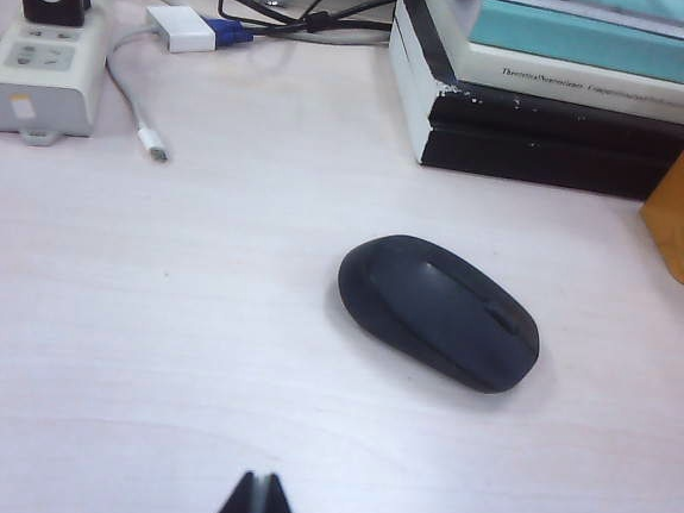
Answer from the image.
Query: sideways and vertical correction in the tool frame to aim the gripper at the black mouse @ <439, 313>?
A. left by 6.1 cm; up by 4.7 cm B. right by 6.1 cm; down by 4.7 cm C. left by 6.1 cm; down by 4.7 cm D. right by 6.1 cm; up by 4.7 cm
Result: B. right by 6.1 cm; down by 4.7 cm
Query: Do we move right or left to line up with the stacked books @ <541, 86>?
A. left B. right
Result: B. right
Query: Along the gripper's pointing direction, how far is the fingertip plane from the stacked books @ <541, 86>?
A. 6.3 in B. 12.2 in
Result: B. 12.2 in
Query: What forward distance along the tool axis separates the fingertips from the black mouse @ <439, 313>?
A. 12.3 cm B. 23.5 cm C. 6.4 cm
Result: A. 12.3 cm
